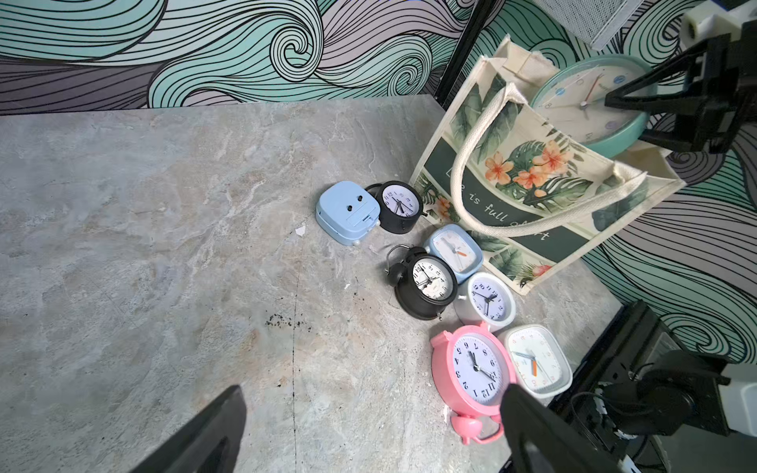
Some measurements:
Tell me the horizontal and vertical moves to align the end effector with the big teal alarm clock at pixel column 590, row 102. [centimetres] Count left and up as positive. -27.1, +8.4
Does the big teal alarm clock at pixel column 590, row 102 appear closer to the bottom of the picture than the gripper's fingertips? no
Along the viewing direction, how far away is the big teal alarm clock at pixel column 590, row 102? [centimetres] 33.0
